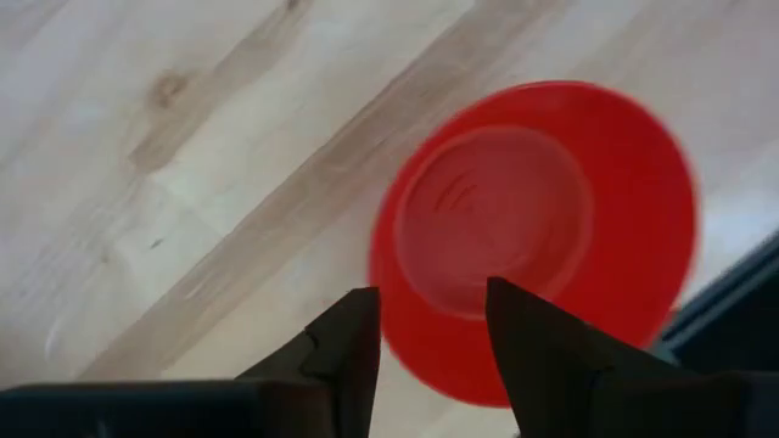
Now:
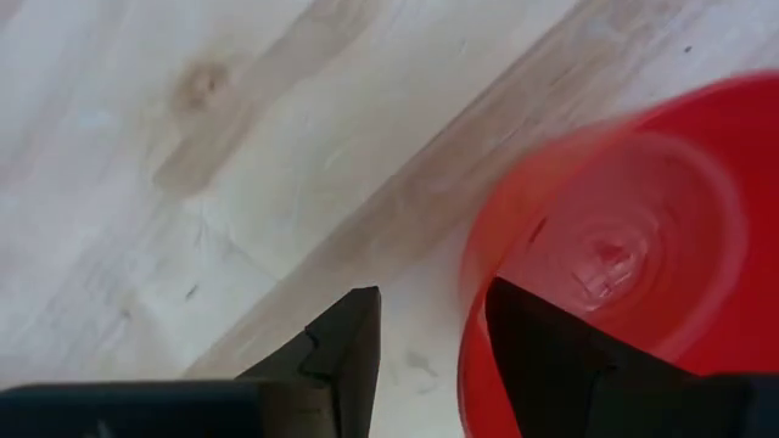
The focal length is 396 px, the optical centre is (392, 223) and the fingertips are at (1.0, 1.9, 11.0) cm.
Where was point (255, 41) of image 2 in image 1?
[208, 59]
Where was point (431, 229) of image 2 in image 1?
[337, 200]
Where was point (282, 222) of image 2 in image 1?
[226, 191]
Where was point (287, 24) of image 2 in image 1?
[232, 47]
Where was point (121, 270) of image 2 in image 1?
[101, 225]
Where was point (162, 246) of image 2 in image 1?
[133, 207]
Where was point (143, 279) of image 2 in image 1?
[118, 231]
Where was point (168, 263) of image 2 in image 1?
[138, 220]
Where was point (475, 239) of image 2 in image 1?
[374, 208]
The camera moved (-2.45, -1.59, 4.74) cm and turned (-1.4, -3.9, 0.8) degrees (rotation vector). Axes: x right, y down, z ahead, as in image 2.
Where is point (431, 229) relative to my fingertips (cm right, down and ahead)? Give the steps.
Same point in image 1: (337, 200)
Lens distortion: small
With the camera's turn undone = (337, 200) rotated by (1.4, 3.9, -0.8) degrees = (364, 191)
Parallax in x = 364 - 431 = -67 px
Pixels from centre = 364 - 392 = -28 px
Depth = (focal length * move right - pixels from centre * move ahead) / parallax = (396 * (-2.45) - (-28) * 4.74) / (-67) = (-970.2 - (-132.72)) / (-67) = -837.48 / (-67) = 12.5 cm
Right of the camera = (x - centre x) * depth / focal length = (431 - 392) * 12.5 / 396 = 1.2 cm
Down from the camera = (y - centre y) * depth / focal length = (229 - 223) * 12.5 / 396 = 0.2 cm
Offset = (right, down, depth) - fingertips = (1.2, 0.2, 12.5) - (1.0, 1.9, 11.0) = (0.2, -1.7, 1.5) cm
Between the fingers? no
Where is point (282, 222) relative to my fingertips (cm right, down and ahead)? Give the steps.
Same point in image 1: (226, 191)
Lens distortion: small
With the camera's turn undone = (226, 191) rotated by (1.4, 3.9, -0.8) degrees = (256, 184)
Parallax in y = 184 - 222 = -38 px
Pixels from centre = 184 - 223 = -39 px
Depth = (focal length * move down - pixels from centre * move ahead) / parallax = (396 * (-1.59) - (-39) * 4.74) / (-38) = (-629.64 - (-184.86)) / (-38) = -444.78 / (-38) = 11.7 cm
Right of the camera = (x - centre x) * depth / focal length = (282 - 392) * 11.7 / 396 = -3.2 cm
Down from the camera = (y - centre y) * depth / focal length = (222 - 223) * 11.7 / 396 = 0.0 cm
Offset = (right, down, depth) - fingertips = (-3.2, 0.0, 11.7) - (1.0, 1.9, 11.0) = (-4.2, -1.9, 0.7) cm
Between the fingers? maybe
